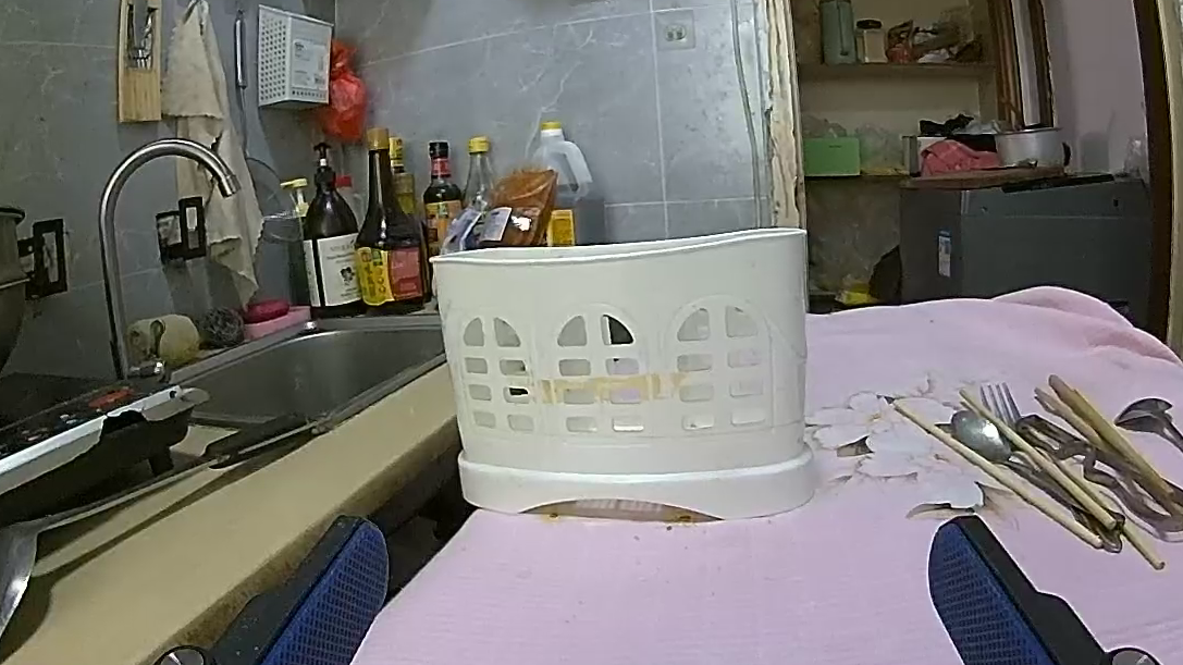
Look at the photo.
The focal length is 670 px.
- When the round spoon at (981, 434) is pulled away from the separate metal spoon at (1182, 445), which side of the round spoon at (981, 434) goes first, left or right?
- Left.
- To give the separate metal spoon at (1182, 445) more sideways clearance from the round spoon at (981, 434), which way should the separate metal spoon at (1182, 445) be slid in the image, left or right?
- Right.
